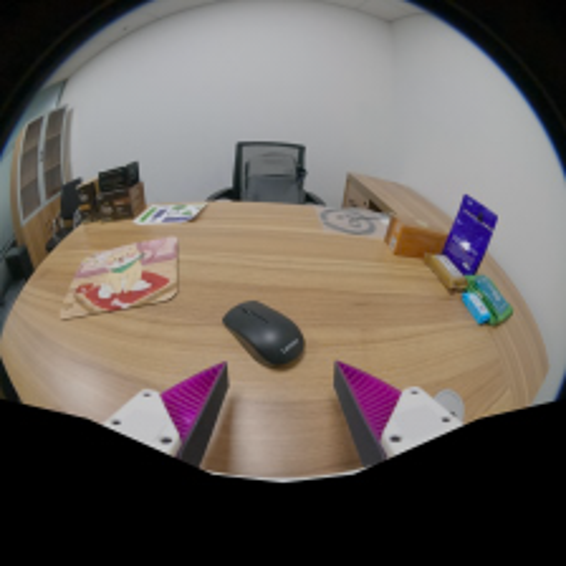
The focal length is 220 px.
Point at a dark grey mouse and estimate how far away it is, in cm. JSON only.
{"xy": [269, 334], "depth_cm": 23.5}
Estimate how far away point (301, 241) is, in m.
0.463
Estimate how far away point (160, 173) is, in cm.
149.9
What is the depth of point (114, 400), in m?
0.165
